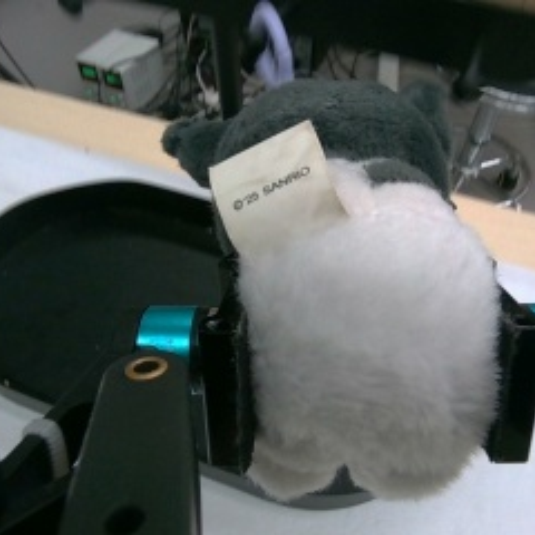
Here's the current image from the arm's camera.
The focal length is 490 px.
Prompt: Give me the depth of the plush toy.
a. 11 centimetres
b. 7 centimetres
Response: b.

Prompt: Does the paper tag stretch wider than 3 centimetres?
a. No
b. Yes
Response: a.

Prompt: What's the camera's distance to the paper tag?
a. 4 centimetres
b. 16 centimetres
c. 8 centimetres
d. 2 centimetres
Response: c.

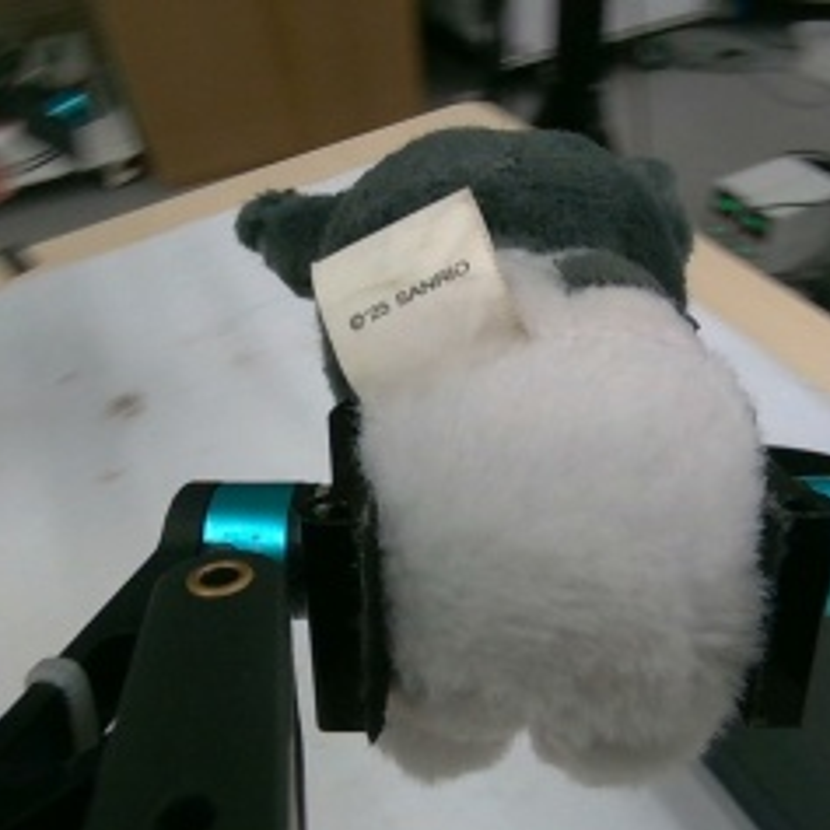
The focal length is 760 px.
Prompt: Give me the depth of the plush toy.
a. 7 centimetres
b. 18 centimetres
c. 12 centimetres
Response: a.

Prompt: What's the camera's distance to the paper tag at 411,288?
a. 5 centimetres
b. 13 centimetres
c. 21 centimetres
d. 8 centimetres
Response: d.

